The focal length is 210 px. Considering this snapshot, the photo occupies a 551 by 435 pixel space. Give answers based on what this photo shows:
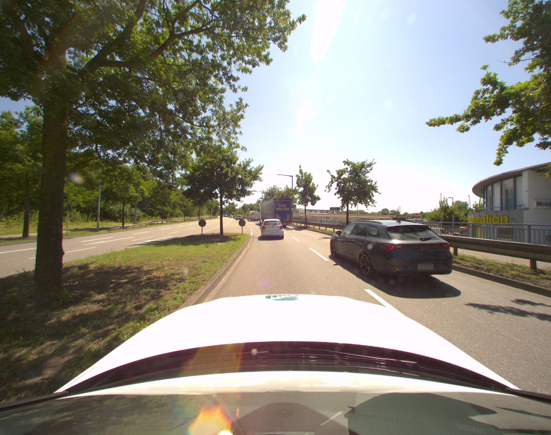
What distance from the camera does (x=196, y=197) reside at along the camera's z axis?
16.5 metres

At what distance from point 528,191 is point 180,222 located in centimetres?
4968

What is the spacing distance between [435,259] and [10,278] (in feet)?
31.2

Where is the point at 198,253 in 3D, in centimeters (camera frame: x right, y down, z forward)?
(-329, 150, 841)

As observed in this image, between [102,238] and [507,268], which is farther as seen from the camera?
[102,238]

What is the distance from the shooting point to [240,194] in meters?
17.6

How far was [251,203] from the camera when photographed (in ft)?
253

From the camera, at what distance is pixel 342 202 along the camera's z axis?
18.6 metres

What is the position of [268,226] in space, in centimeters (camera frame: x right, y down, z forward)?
(-76, 69, 1446)

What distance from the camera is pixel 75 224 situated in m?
24.8

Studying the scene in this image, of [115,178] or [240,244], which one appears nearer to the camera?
[115,178]

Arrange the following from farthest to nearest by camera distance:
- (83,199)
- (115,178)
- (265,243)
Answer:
(83,199) > (265,243) > (115,178)

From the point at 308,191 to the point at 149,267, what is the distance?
2510cm

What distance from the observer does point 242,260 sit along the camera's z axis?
7427mm

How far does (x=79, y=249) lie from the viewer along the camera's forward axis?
11033 mm

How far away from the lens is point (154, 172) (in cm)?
638

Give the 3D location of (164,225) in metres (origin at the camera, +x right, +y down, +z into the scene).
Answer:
(-19.69, 1.56, 35.46)

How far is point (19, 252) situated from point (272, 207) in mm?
22553

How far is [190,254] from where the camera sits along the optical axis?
8176 mm

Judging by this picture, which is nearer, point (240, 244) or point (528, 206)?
point (240, 244)

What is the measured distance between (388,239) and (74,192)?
125 ft

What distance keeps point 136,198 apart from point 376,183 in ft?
89.3

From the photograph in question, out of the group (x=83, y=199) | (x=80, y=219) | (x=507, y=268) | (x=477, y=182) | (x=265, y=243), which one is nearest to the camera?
(x=507, y=268)
